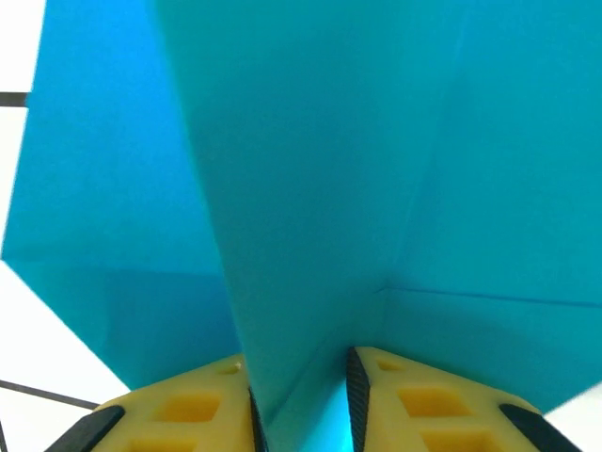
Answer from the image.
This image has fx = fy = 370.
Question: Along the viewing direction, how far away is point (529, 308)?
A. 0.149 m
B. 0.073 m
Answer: B

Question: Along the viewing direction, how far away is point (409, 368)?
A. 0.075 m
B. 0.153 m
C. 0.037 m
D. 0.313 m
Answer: A

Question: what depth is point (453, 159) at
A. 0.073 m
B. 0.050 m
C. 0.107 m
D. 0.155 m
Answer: A

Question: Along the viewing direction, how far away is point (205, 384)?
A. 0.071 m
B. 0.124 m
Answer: A

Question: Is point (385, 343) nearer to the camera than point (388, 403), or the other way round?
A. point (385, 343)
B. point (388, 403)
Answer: B

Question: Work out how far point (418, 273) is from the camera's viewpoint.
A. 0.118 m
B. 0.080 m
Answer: B

